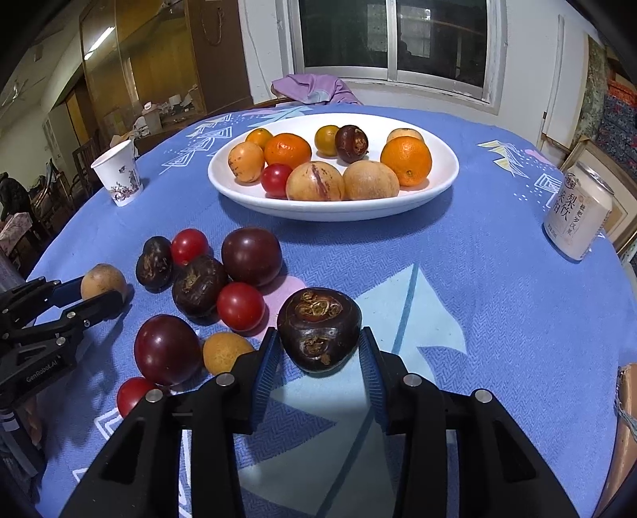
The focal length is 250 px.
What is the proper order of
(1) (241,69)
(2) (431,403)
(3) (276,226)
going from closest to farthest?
(2) (431,403) < (3) (276,226) < (1) (241,69)

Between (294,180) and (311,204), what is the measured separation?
0.107 feet

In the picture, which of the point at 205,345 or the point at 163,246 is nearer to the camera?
the point at 205,345

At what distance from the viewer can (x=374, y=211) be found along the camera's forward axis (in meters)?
0.156

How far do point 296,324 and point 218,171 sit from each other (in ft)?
0.584

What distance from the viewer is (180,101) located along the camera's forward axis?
3.736 feet

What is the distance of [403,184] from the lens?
0.671 ft

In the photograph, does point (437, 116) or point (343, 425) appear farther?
point (437, 116)

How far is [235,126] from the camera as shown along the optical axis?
41.5 cm

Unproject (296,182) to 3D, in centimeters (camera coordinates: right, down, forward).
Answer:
(-1.7, -6.3, 16.4)

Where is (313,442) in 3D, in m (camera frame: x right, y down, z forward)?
(-0.003, 0.081, 0.096)

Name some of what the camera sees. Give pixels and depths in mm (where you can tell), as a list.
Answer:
- white oval plate [247, 199]: 159 mm
- drink can [577, 215]
- dark brown water chestnut [319, 329]

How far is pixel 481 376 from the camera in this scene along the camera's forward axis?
10.6 centimetres

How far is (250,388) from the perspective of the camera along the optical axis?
76mm

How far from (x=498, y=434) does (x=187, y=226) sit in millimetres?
261

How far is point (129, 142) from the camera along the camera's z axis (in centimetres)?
22.9

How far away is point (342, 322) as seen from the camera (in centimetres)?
11.7

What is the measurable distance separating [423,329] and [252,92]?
1.571 meters
